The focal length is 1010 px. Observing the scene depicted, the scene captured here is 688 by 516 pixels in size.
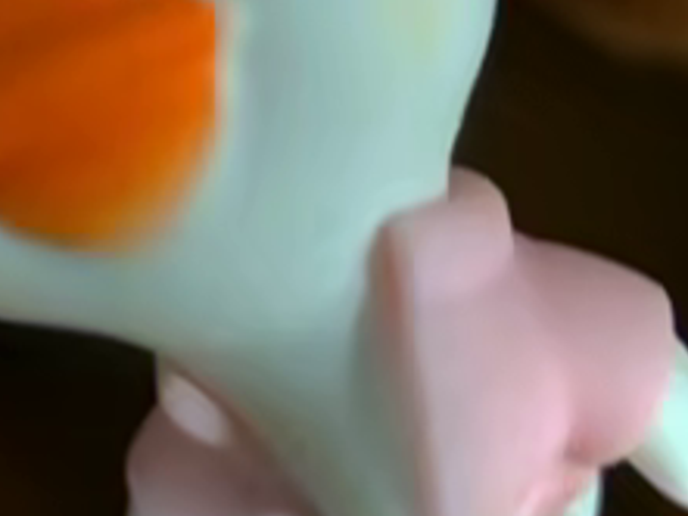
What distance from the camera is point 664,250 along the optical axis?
0.587ft

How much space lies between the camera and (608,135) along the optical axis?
0.17 m

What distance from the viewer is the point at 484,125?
0.17 m

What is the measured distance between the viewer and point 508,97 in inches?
6.84

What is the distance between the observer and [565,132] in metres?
0.17

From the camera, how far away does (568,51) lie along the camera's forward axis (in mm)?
171

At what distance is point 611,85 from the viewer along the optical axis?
0.565 feet

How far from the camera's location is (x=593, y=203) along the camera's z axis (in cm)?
17.8

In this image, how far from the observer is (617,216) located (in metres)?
0.18
